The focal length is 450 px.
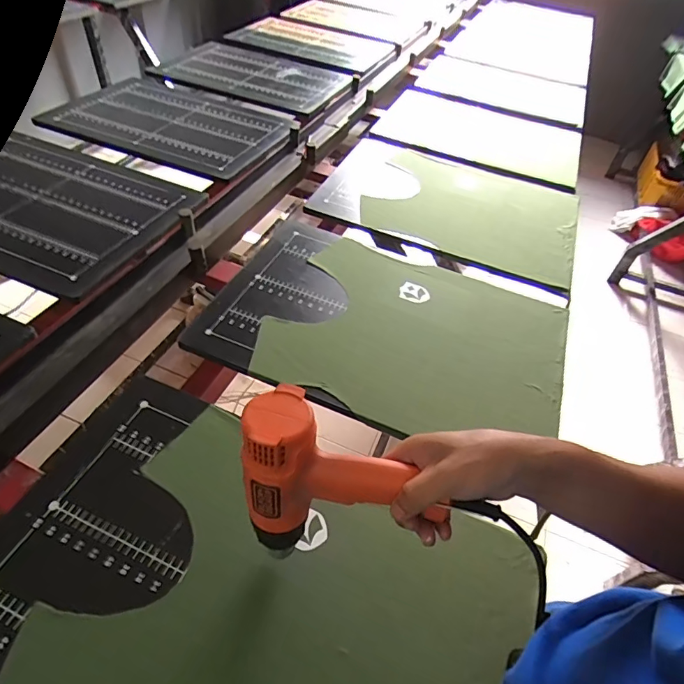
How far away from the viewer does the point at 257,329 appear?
2.496 ft

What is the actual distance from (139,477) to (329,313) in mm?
401

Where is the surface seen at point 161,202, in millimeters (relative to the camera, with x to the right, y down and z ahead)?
(-409, -317, 1021)

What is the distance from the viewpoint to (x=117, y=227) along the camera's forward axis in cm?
91.1

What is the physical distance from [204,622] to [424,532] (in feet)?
0.889

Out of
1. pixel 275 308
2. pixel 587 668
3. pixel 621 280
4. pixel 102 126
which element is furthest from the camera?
pixel 621 280

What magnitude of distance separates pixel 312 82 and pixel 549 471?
5.750 feet

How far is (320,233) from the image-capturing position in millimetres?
978

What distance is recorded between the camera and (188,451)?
59.8 cm

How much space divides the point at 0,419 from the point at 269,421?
1.524 feet

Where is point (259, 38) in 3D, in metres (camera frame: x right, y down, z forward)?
(-0.388, -1.422, 2.112)

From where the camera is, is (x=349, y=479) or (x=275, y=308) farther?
(x=275, y=308)

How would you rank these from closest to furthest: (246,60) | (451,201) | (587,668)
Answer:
(587,668), (451,201), (246,60)

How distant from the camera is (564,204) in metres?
1.151

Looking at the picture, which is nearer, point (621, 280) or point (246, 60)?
point (246, 60)

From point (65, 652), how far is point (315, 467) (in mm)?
319

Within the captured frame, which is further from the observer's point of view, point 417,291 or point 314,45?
point 314,45

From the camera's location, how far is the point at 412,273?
0.901 m

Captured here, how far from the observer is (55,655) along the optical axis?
0.438m

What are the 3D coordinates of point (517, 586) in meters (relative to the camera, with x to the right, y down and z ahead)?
(0.205, 0.286, 0.527)

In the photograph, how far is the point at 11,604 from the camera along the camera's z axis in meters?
0.464

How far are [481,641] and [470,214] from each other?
88.6 centimetres

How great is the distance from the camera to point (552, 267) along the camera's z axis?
97.4 cm
